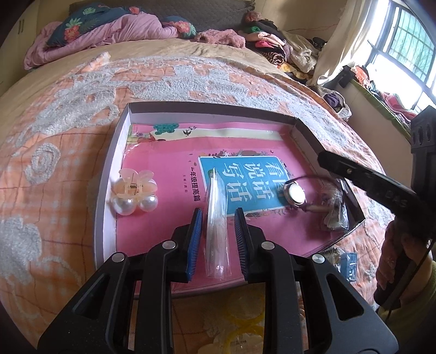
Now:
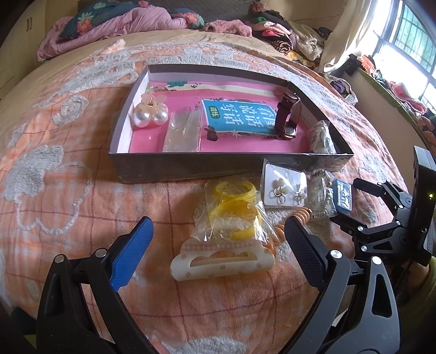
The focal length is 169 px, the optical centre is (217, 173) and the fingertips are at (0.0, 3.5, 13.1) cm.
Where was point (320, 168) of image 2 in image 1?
[332, 246]
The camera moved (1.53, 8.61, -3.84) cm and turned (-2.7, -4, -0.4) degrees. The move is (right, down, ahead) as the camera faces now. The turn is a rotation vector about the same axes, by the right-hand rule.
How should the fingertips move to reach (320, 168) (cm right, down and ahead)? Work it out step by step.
Same point in image 1: (332, 246)
Lens distortion: too large to triangulate
Depth by eye ≈ 18.5 cm
Right of the camera ≈ 13.0 cm
Down from the camera ≈ -0.6 cm
From the fingertips = (right, down, depth) - fingertips = (13.0, -0.6, 18.5) - (0.0, 3.5, 13.1) = (13.0, -4.1, 5.4) cm
Would closing now pinch that exact spot? no
